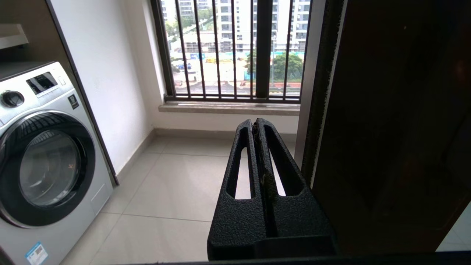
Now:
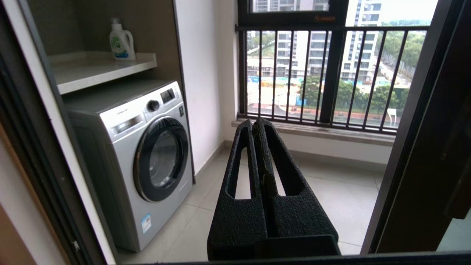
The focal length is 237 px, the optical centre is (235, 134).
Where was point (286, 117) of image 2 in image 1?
[219, 95]
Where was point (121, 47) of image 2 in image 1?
out of view
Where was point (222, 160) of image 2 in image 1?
[154, 152]
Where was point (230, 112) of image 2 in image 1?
[155, 94]
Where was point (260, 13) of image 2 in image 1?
out of view
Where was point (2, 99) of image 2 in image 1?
out of view
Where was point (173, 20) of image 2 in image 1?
out of view
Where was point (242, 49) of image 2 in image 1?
[158, 18]
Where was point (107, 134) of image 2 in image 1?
out of view
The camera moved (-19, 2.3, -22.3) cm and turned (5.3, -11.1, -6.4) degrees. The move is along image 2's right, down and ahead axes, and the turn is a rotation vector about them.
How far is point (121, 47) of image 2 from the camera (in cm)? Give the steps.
Match in image 1: out of view, so can't triangulate
Depth ≈ 153.3 cm
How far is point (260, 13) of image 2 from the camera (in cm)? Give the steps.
Match in image 1: out of view, so can't triangulate
Depth ≈ 188.2 cm
